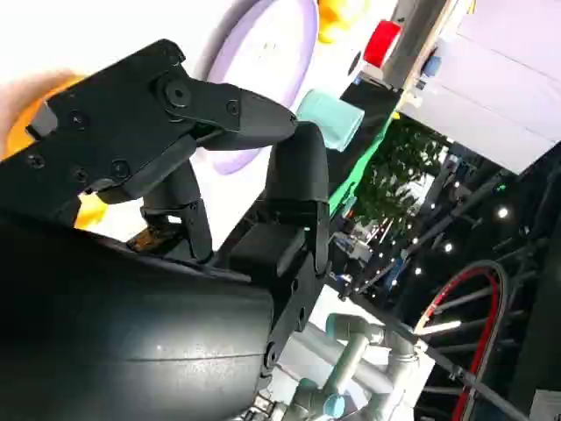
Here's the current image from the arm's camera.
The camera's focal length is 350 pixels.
Roughly how far is pixel [213, 32] from pixel [499, 381] in the actual scene? Answer: Approximately 3.95 metres.
Roughly how far is pixel [525, 139] from pixel [348, 164] in the actual scene? Answer: Approximately 1.85 metres.
Roughly how far is pixel [437, 402] from pixel [469, 267] in the actual scene? Answer: Approximately 1.68 metres.
Camera-to-pixel [437, 402] range? Answer: Approximately 3.72 metres.
Measure how much further back pixel [469, 267] is relative to pixel [499, 381]. Answer: Approximately 1.22 metres.
